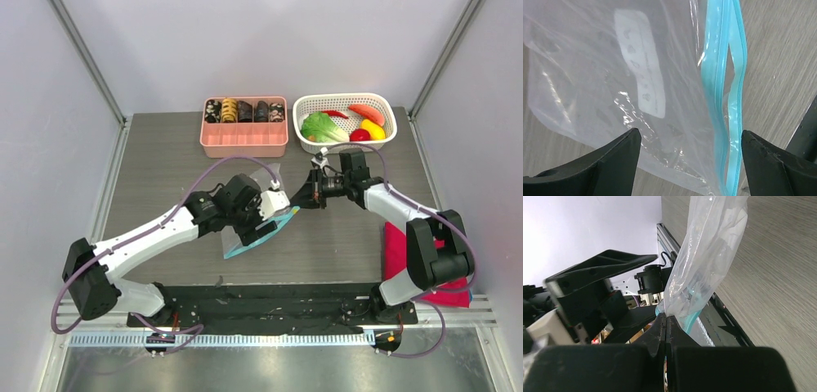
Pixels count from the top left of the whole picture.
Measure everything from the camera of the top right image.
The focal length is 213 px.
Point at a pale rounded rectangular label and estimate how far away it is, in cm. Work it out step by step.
Pixel: (642, 64)
Edge pixels: (628, 10), (654, 116)
Span in the image = sqrt((654 - 628)**2 + (116 - 10)**2) = 109 px
Physical span ~ 14.4 cm
Depth = focal length * physical span / span in the image = 213 * 14.4 / 109 = 28.1 cm
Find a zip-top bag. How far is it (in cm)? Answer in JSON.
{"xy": [604, 68], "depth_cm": 29.5}
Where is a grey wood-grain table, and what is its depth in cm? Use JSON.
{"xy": [793, 42], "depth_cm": 25.5}
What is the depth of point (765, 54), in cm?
26.2
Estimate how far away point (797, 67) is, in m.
0.26
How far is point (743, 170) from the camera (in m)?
0.30
